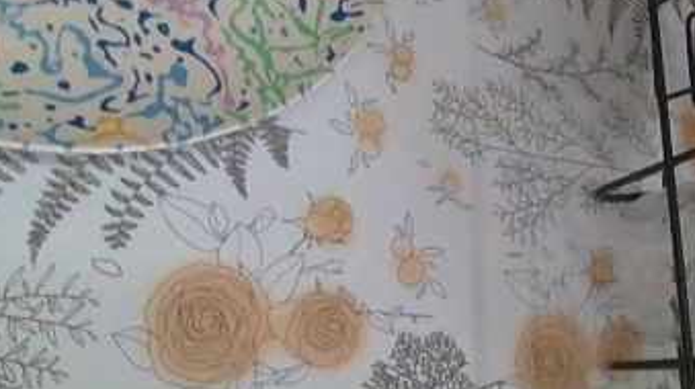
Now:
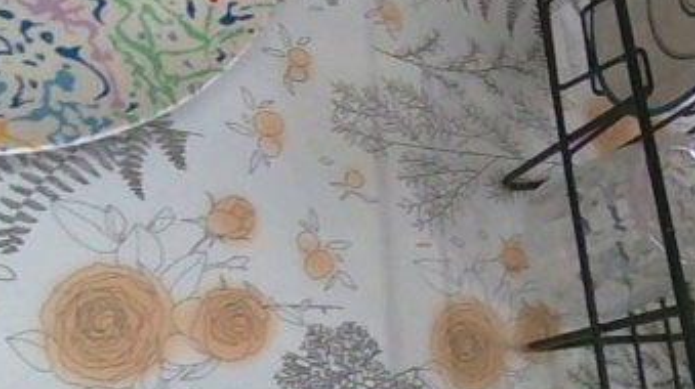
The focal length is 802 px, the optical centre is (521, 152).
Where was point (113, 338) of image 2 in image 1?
[212, 339]
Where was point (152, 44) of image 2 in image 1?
[264, 38]
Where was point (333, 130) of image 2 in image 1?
[432, 131]
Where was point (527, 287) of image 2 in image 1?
[613, 303]
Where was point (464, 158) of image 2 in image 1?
[558, 165]
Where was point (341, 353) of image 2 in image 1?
[428, 363]
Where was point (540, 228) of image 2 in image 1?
[631, 244]
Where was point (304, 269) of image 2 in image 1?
[397, 275]
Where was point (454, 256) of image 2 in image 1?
[543, 268]
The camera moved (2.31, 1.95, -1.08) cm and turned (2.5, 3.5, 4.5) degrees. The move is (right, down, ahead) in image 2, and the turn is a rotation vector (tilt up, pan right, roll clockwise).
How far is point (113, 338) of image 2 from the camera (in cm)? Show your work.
In image 1: (212, 339)
Lens distortion: small
With the camera's turn undone = (212, 339) rotated by (-2.5, -3.5, -4.5) degrees = (168, 408)
Shift in y = 408 - 338 = 70 px
Pixels from centre = 408 - 152 = 256 px
Depth = (focal length · move down - pixels from centre · move ahead) / shift = (802 · 1.95 - 256 · (-1.08)) / 70 = (1563.9 - (-276.48)) / 70 = 1840.38 / 70 = 26.3 cm
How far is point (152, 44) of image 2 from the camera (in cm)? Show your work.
In image 1: (264, 38)
Lens distortion: small
With the camera's turn undone = (264, 38) rotated by (-2.5, -3.5, -4.5) degrees = (203, 94)
Shift in x = 203 - 152 = 51 px
Pixels from centre = 203 - 521 = -318 px
Depth = (focal length · move right - pixels from centre · move ahead) / shift = (802 · 2.31 - (-318) · (-1.08)) / 51 = (1852.62 - 343.44) / 51 = 1509.18 / 51 = 29.6 cm
